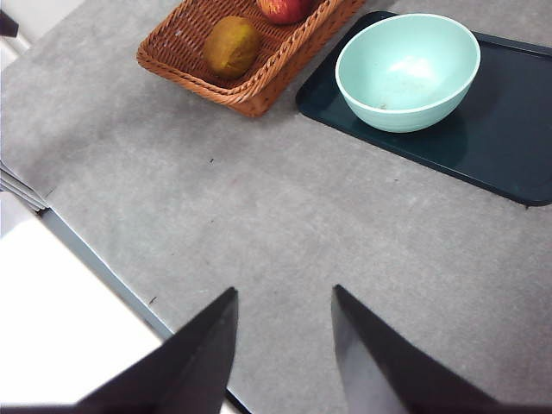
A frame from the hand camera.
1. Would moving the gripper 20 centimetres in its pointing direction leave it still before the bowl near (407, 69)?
yep
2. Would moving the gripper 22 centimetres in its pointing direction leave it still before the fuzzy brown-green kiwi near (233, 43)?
yep
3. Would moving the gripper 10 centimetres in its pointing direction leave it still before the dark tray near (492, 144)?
yep
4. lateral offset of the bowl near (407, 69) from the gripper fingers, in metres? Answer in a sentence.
The side offset from the fingertips to the bowl near (407, 69) works out to 0.126 metres to the right.
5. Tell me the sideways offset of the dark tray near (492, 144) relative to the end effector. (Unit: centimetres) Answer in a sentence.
The left/right gap between the gripper fingers and the dark tray near (492, 144) measures 18.1 centimetres to the right.
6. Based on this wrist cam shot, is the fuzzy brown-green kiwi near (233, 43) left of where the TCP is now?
yep
